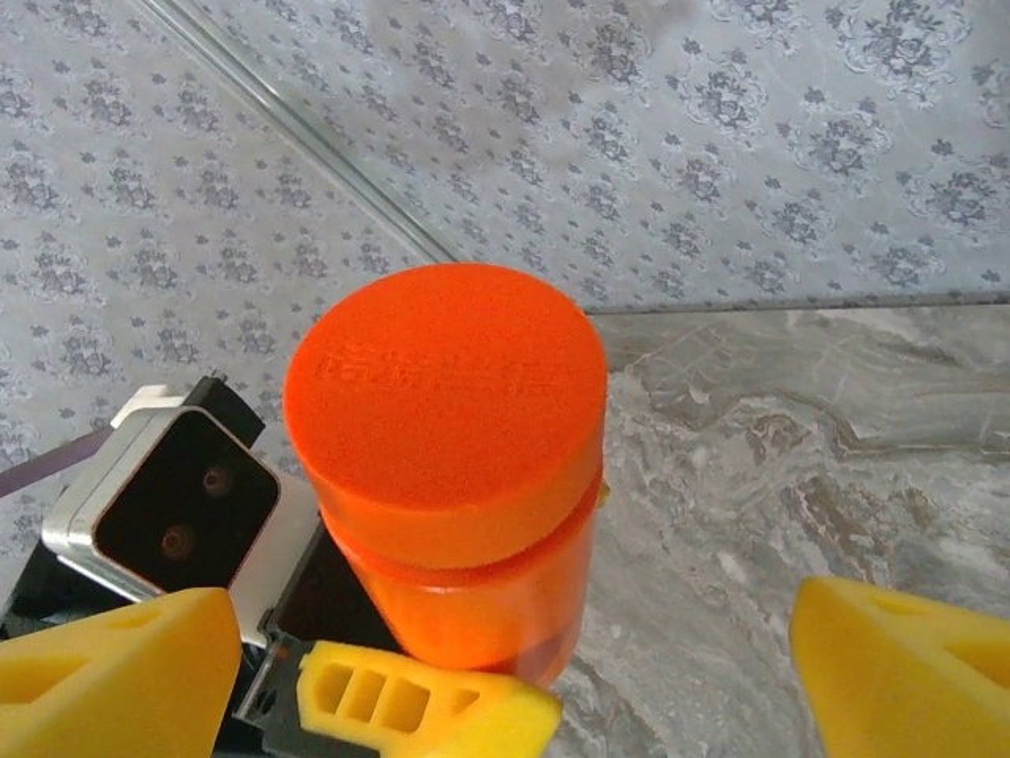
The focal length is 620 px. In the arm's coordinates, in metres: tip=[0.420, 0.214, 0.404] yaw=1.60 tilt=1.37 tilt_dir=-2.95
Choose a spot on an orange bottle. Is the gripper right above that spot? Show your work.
Orange bottle: at (447, 394)
Spot straight below the gripper: (514, 613)
Offset right in the image ~ 0.012 m (as if seen from straight overhead; perspective puts the point's pixel left of the landing spot)
Offset up in the image ~ 0.017 m
Image right, in the arm's axes = (cos(yaw), sin(yaw)) = (cos(1.60), sin(1.60)) = (-0.029, 1.000)
Image up, in the arm's axes = (-sin(yaw), cos(yaw)) = (-1.000, -0.029)
Move = offset right * image right + offset up * image up = 0.012 * (-0.029, 1.000) + 0.017 * (-1.000, -0.029) = (-0.017, 0.012) m
New position = tip + move = (0.420, 0.214) + (-0.017, 0.012) = (0.403, 0.226) m
Length of the move = sqrt((-0.017)**2 + 0.012**2) = 0.021 m
Lined up (within 0.02 m)? 0.021 >= 0.02, so no
